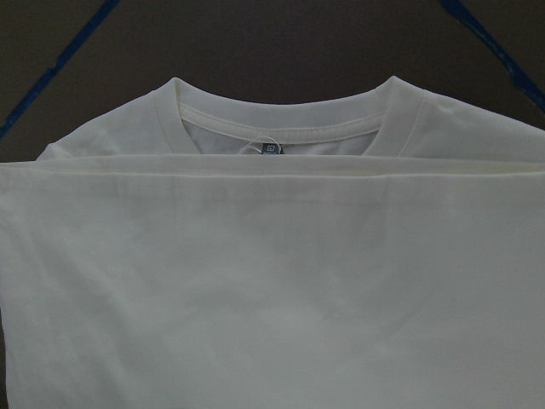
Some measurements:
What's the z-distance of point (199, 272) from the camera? 30.5 centimetres from the camera.
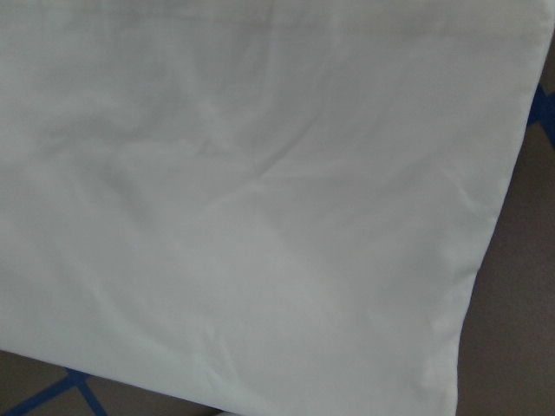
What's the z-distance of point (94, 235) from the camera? 30.3 centimetres from the camera.
